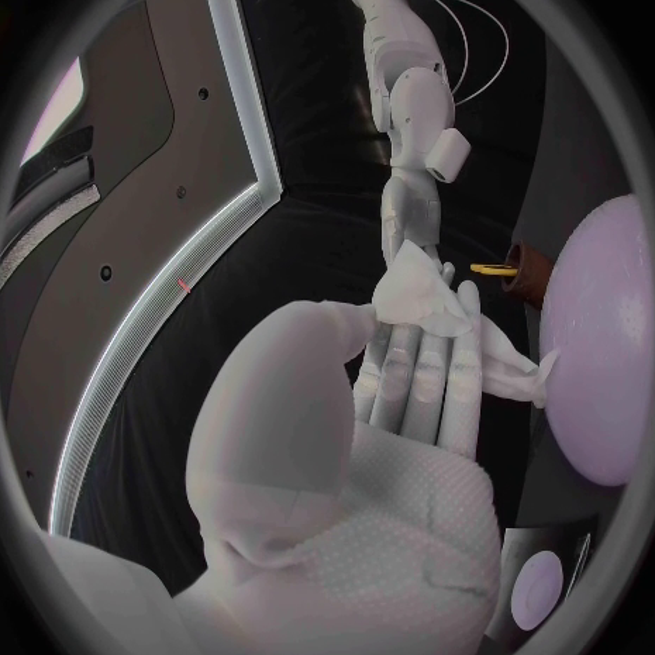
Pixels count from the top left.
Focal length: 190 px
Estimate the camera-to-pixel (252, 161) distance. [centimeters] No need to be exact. 116
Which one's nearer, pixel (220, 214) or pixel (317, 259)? pixel (317, 259)
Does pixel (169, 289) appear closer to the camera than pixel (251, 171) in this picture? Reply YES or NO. YES
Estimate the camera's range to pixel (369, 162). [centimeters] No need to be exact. 101
